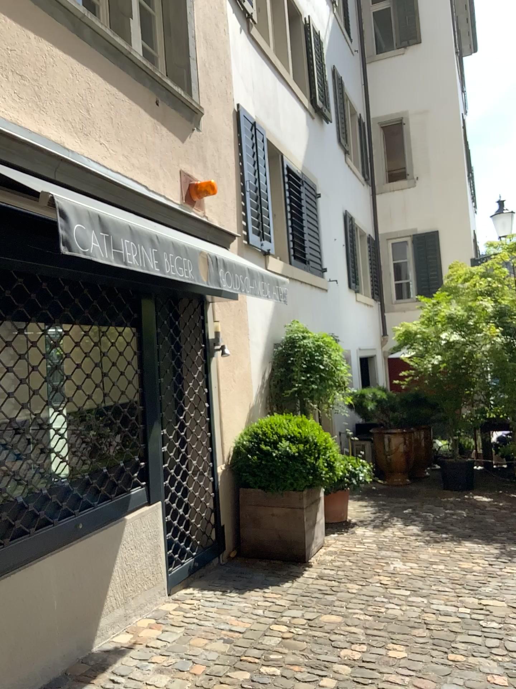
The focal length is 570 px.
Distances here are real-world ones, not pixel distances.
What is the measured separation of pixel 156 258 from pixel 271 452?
7.86ft

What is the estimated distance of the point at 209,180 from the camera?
4.67m

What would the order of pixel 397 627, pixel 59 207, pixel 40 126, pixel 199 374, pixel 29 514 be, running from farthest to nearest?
pixel 199 374
pixel 397 627
pixel 40 126
pixel 29 514
pixel 59 207

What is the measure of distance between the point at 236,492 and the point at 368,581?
1261 mm

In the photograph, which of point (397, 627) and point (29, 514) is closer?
point (29, 514)

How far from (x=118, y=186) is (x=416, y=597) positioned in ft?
10.3

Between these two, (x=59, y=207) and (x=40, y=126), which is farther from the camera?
(x=40, y=126)

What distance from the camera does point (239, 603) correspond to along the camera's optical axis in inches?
146

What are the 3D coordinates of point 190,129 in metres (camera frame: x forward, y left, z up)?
(4.58, 0.55, 1.70)

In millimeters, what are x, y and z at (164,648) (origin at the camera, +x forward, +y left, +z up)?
(3053, 507, -1628)

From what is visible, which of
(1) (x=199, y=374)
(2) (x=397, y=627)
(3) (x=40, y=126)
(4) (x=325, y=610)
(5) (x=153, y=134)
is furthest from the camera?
(1) (x=199, y=374)

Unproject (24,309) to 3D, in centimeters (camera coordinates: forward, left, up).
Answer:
(283, 116, 16)

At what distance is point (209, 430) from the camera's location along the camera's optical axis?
4.72 meters

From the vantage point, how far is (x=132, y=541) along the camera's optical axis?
3.51 meters

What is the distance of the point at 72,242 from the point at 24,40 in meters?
1.47

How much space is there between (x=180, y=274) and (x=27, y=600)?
170 centimetres

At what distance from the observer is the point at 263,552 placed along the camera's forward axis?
4734mm

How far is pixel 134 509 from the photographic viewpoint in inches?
140

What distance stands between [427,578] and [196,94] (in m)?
4.13

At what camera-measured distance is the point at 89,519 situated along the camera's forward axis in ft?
10.3

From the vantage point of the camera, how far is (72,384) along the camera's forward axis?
127 inches

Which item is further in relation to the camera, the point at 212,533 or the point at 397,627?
the point at 212,533

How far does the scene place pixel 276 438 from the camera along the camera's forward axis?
15.8ft
